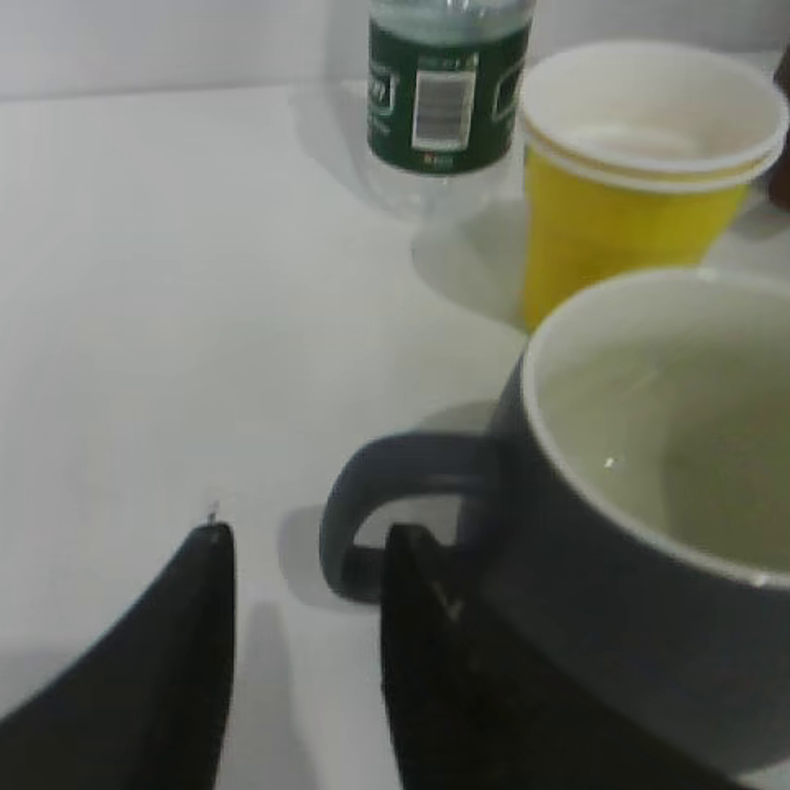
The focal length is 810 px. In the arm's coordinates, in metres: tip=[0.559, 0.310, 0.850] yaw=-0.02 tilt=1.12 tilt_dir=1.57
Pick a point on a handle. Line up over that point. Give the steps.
Handle: at (410, 464)
Spot straight below the gripper: (308, 784)
Gap right in the picture ≈ 0.022 m
Gap up in the picture ≈ 0.044 m
Picture right, in the arm's axes = (cos(yaw), sin(yaw)) = (cos(-0.02), sin(-0.02)) = (1.000, -0.020)
Picture up, in the arm's axes = (-sin(yaw), cos(yaw)) = (0.020, 1.000)
Move = gap right * picture right + gap up * picture up = 0.022 * (1.000, -0.020) + 0.044 * (0.020, 1.000) = (0.023, 0.044) m
Goal = tip + move = (0.559, 0.310) + (0.023, 0.044) = (0.582, 0.354) m
Length of the move = sqrt(0.023^2 + 0.044^2) = 0.050 m
Lined up before moving (within 0.02 m)? 0.050 >= 0.02, so no
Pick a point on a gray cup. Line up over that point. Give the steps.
Gray cup: at (637, 484)
Spot straight below the gripper: (308, 784)
Gap right in the picture ≈ 0.090 m
Gap up in the picture ≈ 0.073 m
Picture right, in the arm's axes = (cos(yaw), sin(yaw)) = (cos(-0.02), sin(-0.02)) = (1.000, -0.020)
Picture up, in the arm's axes = (-sin(yaw), cos(yaw)) = (0.020, 1.000)
Move = gap right * picture right + gap up * picture up = 0.090 * (1.000, -0.020) + 0.073 * (0.020, 1.000) = (0.091, 0.071) m
Goal = tip + move = (0.559, 0.310) + (0.091, 0.071) = (0.650, 0.381) m
Length of the move = sqrt(0.091^2 + 0.071^2) = 0.115 m
Lined up before moving (within 0.02 m)? 0.115 >= 0.02, so no
